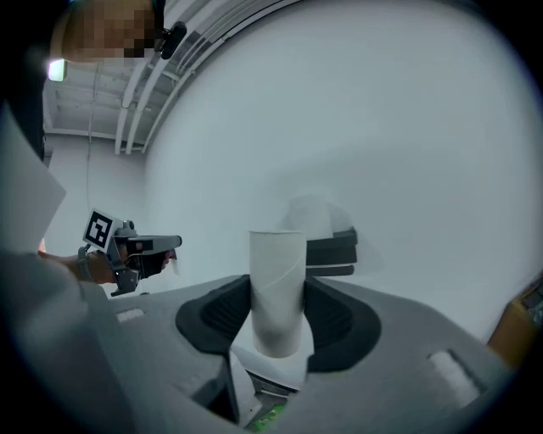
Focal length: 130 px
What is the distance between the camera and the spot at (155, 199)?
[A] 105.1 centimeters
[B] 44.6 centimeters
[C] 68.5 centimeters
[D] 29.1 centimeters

[A]

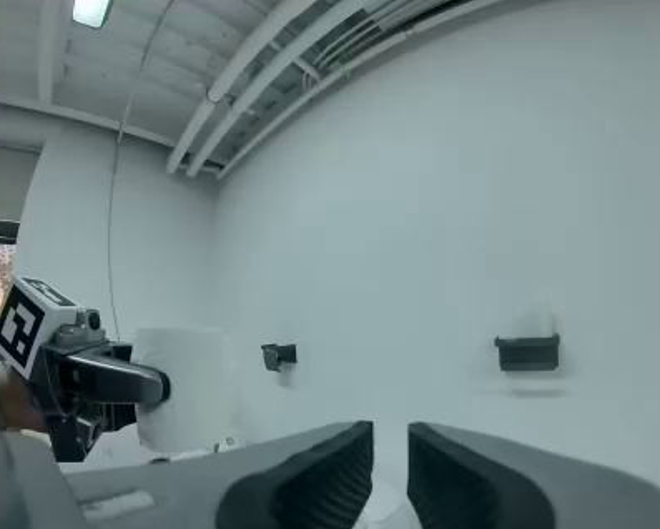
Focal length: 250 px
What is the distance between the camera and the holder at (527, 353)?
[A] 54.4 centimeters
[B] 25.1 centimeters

[A]

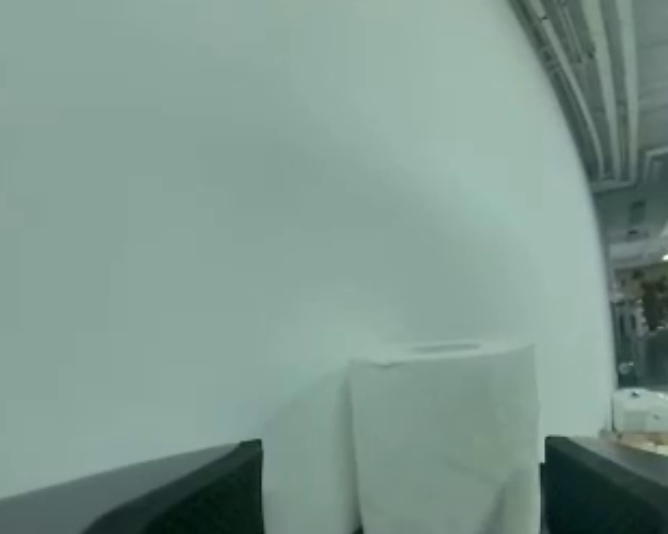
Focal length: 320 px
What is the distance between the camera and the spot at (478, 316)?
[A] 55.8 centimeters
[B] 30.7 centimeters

[B]

